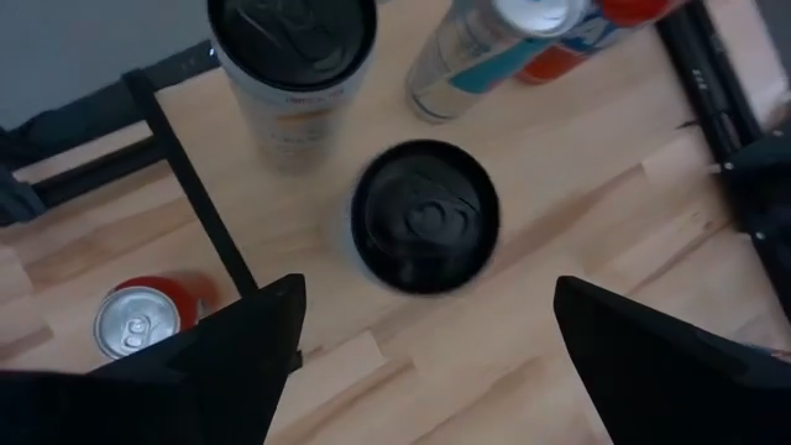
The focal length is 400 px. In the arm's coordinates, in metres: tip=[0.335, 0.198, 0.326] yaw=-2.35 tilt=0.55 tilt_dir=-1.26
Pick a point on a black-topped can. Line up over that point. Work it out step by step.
Black-topped can: pixel (422, 215)
Where the gripper would land: (409, 292)
Gap right in the image ≈ 0.004 m
Gap up in the image ≈ 0.025 m
Image right, in the arm's axes = (cos(yaw), sin(yaw)) = (cos(-2.35), sin(-2.35)) = (-0.703, -0.711)
Image up, in the arm's axes = (-sin(yaw), cos(yaw)) = (0.711, -0.703)
Move = gap right · image right + gap up · image up = 0.004 · (-0.703, -0.711) + 0.025 · (0.711, -0.703) = (0.015, -0.020) m
Target = tip + move = (0.335, 0.198) + (0.015, -0.020) = (0.350, 0.178) m
Length of the move = √(0.015² + (-0.020)²) = 0.025 m
Lined up already (within 0.02 m)? 0.025 ≥ 0.02, so no
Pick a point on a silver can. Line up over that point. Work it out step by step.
Silver can: pixel (136, 320)
Where the gripper would land: (409, 292)
Gap right in the image ≈ -0.139 m
Gap up in the image ≈ -0.023 m
Image right, in the arm's axes = (cos(yaw), sin(yaw)) = (cos(-2.35), sin(-2.35)) = (-0.703, -0.711)
Image up, in the arm's axes = (-sin(yaw), cos(yaw)) = (0.711, -0.703)
Move = gap right · image right + gap up · image up = -0.139 · (-0.703, -0.711) + (-0.023) · (0.711, -0.703) = (0.081, 0.115) m
Target = tip + move = (0.335, 0.198) + (0.081, 0.115) = (0.416, 0.313) m
Length of the move = √(0.081² + 0.115²) = 0.141 m
Lined up already (within 0.02 m)? 0.141 ≥ 0.02, so no
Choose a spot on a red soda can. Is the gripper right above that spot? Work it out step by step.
Red soda can: pixel (583, 41)
Where the gripper would land: (409, 292)
Gap right in the image ≈ 0.137 m
Gap up in the image ≈ 0.153 m
Image right, in the arm's axes = (cos(yaw), sin(yaw)) = (cos(-2.35), sin(-2.35)) = (-0.703, -0.711)
Image up, in the arm's axes = (-sin(yaw), cos(yaw)) = (0.711, -0.703)
Move = gap right · image right + gap up · image up = 0.137 · (-0.703, -0.711) + 0.153 · (0.711, -0.703) = (0.012, -0.205) m
Target = tip + move = (0.335, 0.198) + (0.012, -0.205) = (0.347, -0.007) m
Length of the move = √(0.012² + (-0.205)²) = 0.205 m
Lined up (within 0.02 m)? 0.205 ≥ 0.02, so no
